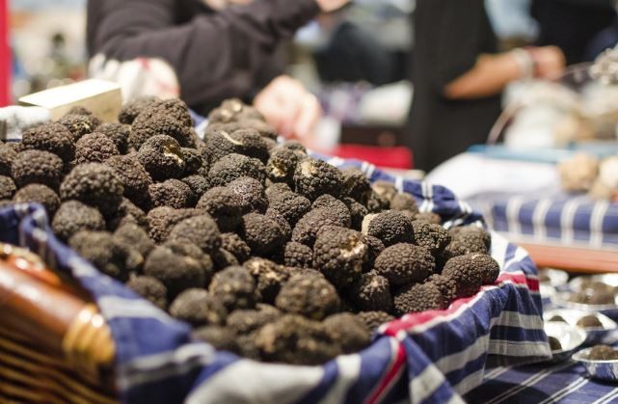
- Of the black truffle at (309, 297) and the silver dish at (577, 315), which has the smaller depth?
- The black truffle.
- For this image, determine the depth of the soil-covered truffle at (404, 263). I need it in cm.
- 80.7 centimetres.
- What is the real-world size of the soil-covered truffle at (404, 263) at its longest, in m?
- 0.044 metres.
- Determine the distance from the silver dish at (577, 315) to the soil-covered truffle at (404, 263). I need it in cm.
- 26.3 centimetres.
